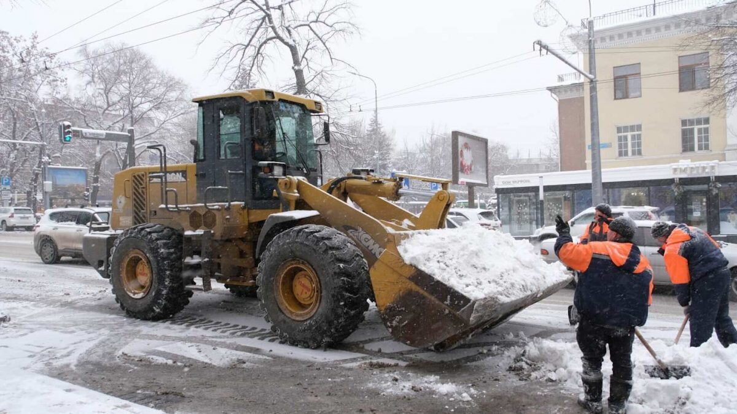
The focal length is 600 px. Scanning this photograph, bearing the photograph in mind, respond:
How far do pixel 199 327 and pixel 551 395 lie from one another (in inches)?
186

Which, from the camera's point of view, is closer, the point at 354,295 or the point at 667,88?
the point at 354,295

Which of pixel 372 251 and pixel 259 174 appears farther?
pixel 259 174

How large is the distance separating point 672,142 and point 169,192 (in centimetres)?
2889

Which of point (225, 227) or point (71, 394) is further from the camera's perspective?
point (225, 227)

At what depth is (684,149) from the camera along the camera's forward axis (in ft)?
100

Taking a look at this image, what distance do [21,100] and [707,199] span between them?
42368 mm

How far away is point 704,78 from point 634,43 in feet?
12.8

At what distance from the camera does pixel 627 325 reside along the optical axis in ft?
15.0

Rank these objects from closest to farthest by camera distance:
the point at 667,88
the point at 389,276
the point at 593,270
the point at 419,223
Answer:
the point at 593,270
the point at 389,276
the point at 419,223
the point at 667,88

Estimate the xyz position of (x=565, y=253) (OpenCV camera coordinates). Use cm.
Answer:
(156, 37, 473)

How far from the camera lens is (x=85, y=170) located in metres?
45.1

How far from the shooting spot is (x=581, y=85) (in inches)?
1467

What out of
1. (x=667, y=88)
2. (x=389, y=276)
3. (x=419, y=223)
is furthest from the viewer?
(x=667, y=88)

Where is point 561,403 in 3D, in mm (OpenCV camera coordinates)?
(1592, 1620, 4910)

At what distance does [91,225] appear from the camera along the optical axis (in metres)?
10.2

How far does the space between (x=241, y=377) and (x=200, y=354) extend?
1.02 meters

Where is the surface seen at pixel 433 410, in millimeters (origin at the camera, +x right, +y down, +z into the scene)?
(527, 1638, 4801)

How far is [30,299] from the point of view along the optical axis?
1051cm

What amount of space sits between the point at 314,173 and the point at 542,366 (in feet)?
14.1

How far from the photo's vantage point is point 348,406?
194 inches

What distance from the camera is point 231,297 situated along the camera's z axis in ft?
33.2

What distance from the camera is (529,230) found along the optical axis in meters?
24.7
